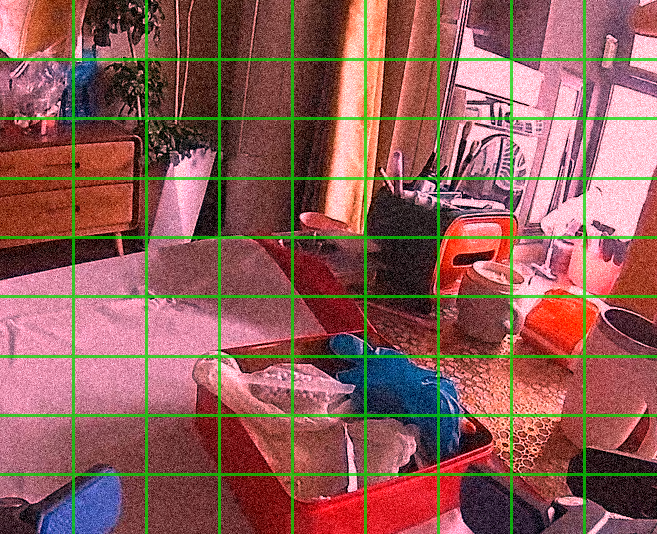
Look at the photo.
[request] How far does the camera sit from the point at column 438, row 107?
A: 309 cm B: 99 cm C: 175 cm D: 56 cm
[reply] C
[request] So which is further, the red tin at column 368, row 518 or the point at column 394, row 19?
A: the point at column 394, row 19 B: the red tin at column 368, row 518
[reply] A
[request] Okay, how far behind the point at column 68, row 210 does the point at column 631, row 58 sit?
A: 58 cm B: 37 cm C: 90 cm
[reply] C
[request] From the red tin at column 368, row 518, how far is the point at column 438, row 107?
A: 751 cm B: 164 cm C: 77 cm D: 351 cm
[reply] B
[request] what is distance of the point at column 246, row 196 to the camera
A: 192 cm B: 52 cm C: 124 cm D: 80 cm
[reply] A
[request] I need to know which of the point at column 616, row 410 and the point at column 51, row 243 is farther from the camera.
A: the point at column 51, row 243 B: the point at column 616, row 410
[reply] A
